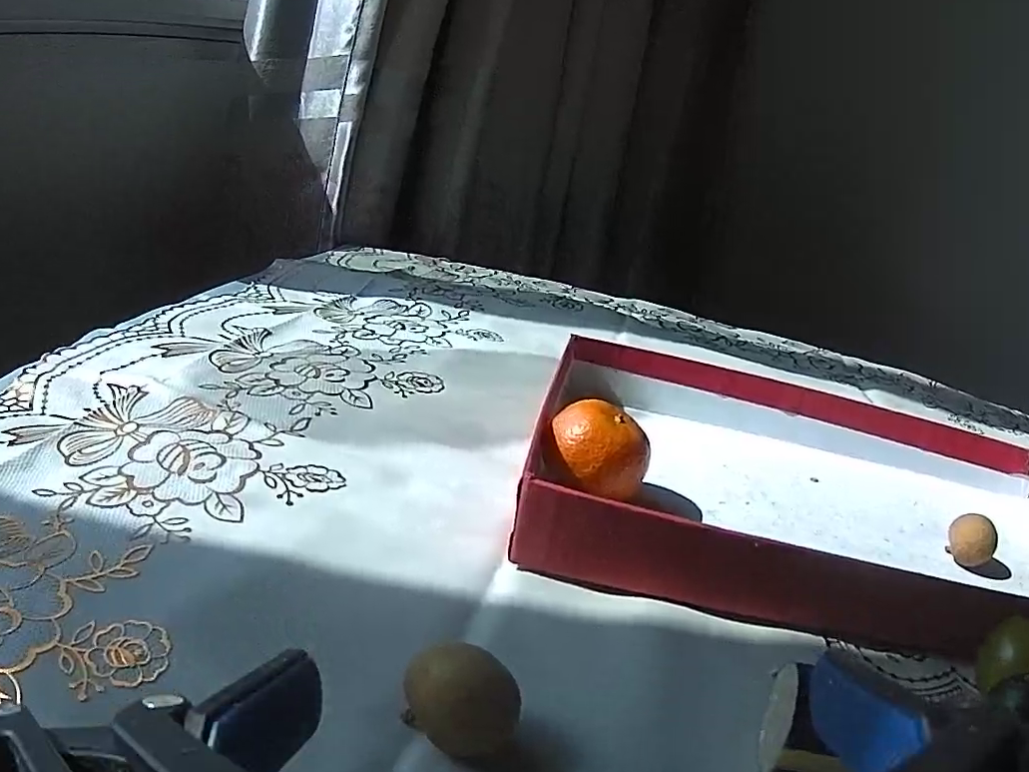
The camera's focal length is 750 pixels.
The distance between the lens and the small tan fruit @ <973, 535> is 31.5 cm.
The distance between the lens and the kiwi @ <461, 698> is 16.8 cm.
The distance between the lens and the red tray @ <838, 588> is 24.3 cm.
The distance between the lens and the orange @ <601, 448> is 28.2 cm.
